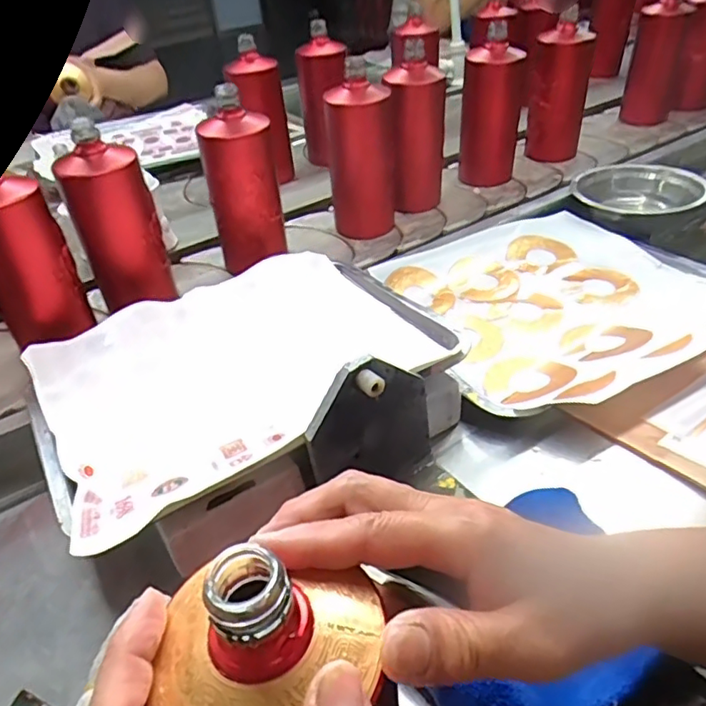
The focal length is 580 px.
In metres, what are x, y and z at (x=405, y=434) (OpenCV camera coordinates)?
(0.040, 0.062, 0.441)

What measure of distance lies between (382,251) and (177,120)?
2.247ft

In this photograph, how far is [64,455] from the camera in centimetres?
44.3

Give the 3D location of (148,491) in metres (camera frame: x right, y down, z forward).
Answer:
(-0.146, 0.099, 0.411)

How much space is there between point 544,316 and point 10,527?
549 mm

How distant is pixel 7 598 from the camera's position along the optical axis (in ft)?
1.394

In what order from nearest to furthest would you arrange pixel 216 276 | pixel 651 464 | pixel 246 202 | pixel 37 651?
pixel 37 651 < pixel 651 464 < pixel 246 202 < pixel 216 276

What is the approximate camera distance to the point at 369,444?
1.374 feet

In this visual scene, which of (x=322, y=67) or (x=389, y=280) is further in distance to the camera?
(x=322, y=67)

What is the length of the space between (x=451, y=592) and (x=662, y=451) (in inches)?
12.78

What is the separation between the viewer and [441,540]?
0.670 feet

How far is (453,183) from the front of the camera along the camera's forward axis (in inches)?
36.56

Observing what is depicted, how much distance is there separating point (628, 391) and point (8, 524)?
20.78 inches

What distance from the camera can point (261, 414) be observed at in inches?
18.44

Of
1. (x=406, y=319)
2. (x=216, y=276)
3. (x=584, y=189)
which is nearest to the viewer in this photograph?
(x=406, y=319)

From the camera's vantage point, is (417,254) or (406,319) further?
(417,254)

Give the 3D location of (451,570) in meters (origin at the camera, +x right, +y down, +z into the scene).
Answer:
(0.035, 0.078, 0.206)

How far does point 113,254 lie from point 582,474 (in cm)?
51.5

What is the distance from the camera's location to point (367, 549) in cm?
20.3

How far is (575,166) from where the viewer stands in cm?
94.5

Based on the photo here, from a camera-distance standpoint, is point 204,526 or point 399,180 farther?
point 399,180

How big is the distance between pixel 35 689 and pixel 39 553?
0.370 ft

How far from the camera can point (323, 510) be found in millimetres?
235
